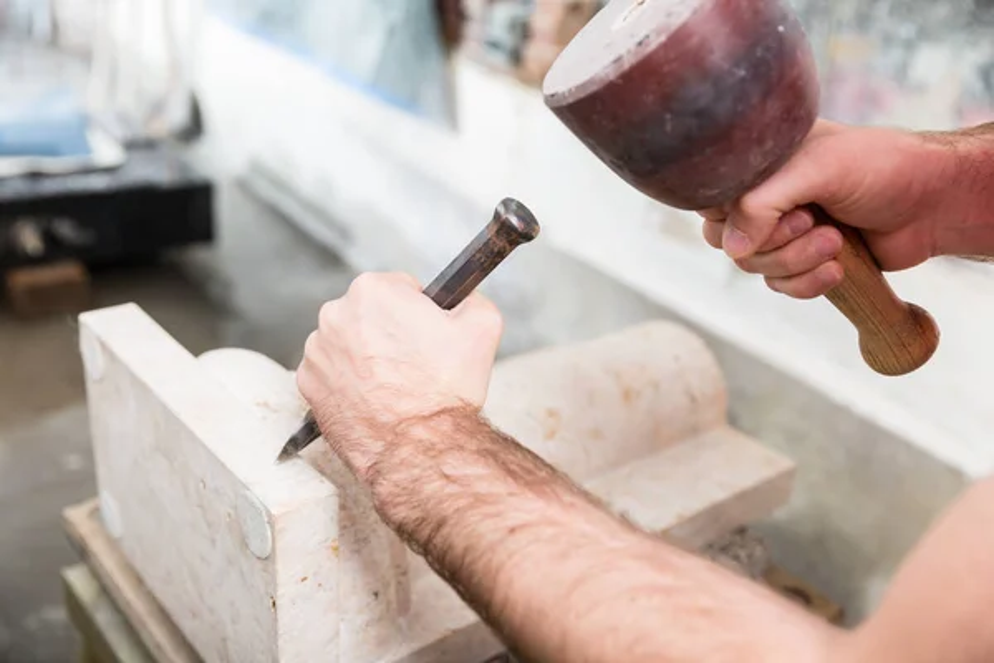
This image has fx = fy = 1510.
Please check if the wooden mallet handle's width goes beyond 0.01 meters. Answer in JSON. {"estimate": true}
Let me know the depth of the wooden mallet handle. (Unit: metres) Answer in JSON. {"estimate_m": 0.824}
